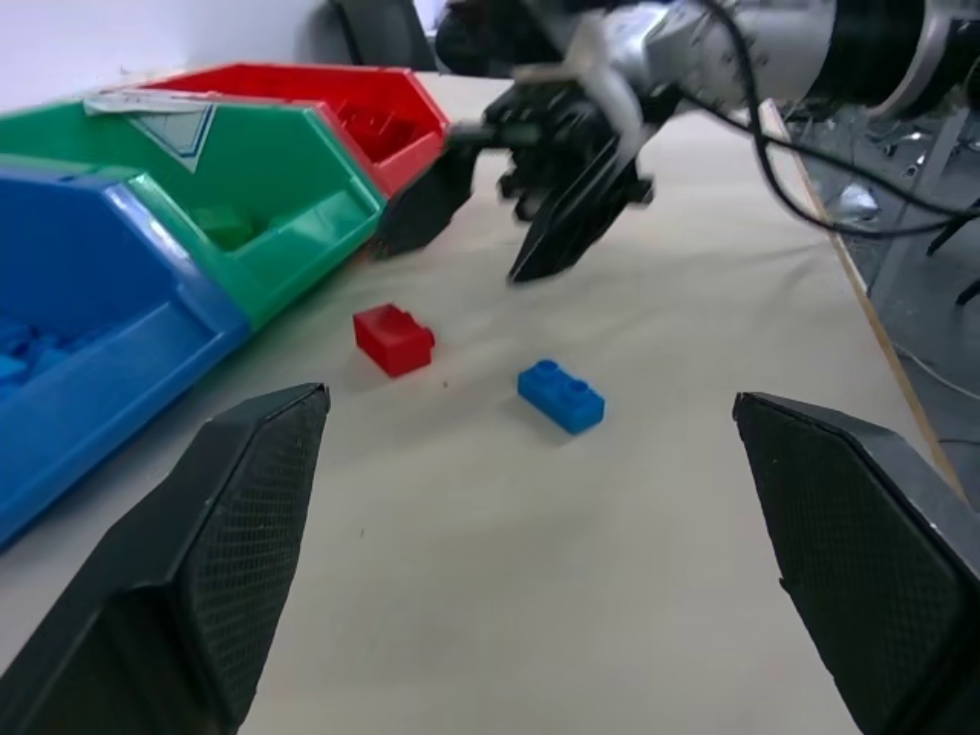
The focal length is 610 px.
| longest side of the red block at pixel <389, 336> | 34 mm. |
